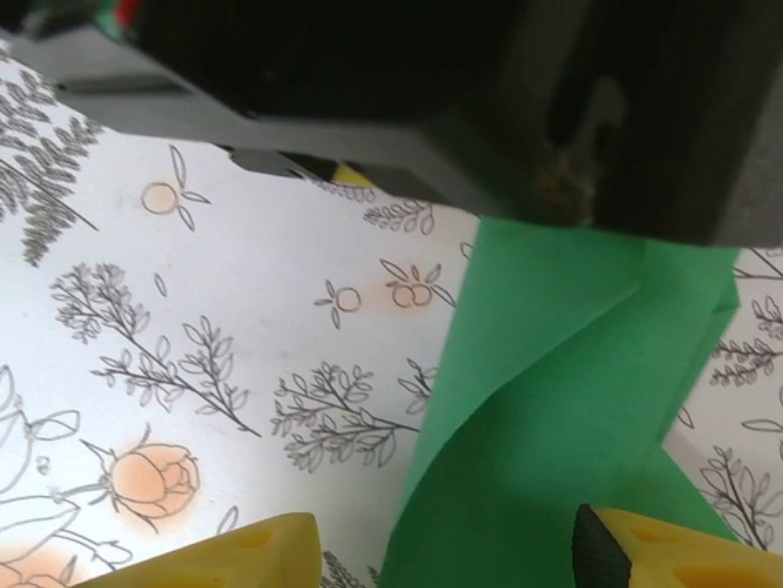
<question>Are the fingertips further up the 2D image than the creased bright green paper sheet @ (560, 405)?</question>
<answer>no</answer>
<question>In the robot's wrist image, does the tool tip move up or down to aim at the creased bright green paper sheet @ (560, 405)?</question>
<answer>up</answer>
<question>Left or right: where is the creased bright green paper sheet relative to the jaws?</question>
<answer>right</answer>
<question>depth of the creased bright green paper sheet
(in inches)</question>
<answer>4.1</answer>
